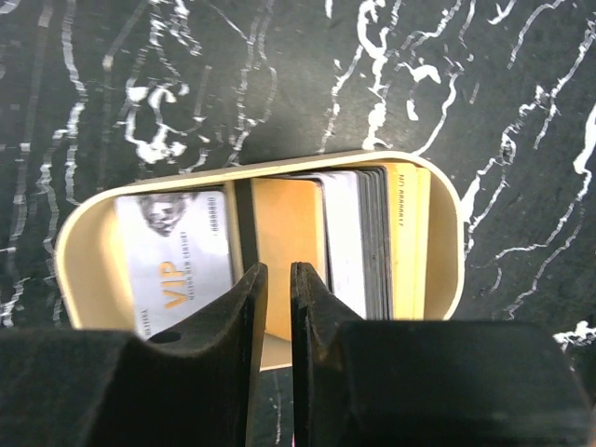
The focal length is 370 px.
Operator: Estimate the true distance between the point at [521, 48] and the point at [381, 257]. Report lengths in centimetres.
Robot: 14
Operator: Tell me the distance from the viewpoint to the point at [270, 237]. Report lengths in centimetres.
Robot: 18
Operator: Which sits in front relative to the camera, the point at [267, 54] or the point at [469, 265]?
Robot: point at [267, 54]
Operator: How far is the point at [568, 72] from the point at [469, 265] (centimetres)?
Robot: 12
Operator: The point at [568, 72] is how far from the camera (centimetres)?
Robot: 20
